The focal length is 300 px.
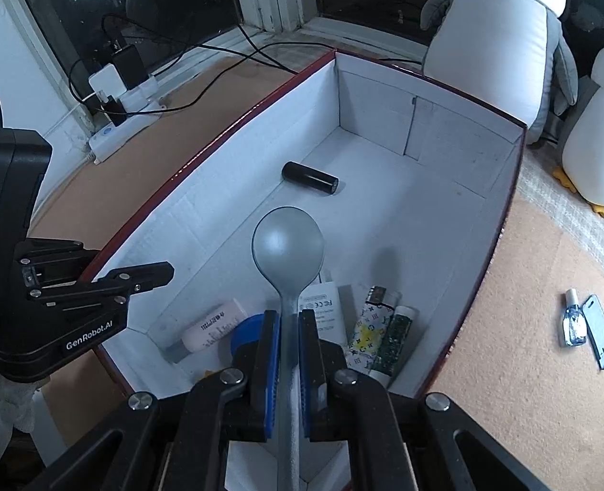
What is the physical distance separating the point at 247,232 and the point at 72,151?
0.338 m

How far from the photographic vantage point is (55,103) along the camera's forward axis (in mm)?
271

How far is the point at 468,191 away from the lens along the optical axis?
0.268 meters

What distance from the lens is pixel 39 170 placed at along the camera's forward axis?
3.01 inches

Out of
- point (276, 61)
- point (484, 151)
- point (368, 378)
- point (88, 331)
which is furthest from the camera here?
point (276, 61)

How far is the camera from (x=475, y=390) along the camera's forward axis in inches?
7.25

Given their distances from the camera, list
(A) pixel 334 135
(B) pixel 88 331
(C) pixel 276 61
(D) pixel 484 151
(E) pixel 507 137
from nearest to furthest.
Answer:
(B) pixel 88 331
(E) pixel 507 137
(D) pixel 484 151
(A) pixel 334 135
(C) pixel 276 61

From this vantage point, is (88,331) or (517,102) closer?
(88,331)

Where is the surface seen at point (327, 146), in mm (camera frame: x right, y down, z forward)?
(29, -109, 311)

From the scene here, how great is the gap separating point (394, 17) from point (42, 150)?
0.558 meters

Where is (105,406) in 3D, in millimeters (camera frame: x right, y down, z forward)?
(-178, 149, 196)

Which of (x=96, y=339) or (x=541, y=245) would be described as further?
(x=541, y=245)

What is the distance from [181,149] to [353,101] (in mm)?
217

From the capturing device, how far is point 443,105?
21.6 cm

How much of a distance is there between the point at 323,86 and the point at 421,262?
0.611ft

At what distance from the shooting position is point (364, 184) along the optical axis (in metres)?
0.282

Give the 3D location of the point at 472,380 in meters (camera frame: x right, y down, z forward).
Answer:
(0.136, 0.107, 0.188)

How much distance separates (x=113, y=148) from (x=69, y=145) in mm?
81

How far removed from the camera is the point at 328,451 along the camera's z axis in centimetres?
17.6

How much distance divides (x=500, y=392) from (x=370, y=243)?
17.6 cm

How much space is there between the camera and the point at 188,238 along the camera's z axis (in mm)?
222

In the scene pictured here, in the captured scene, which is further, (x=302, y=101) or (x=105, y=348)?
(x=302, y=101)

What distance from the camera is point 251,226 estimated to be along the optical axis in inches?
10.67
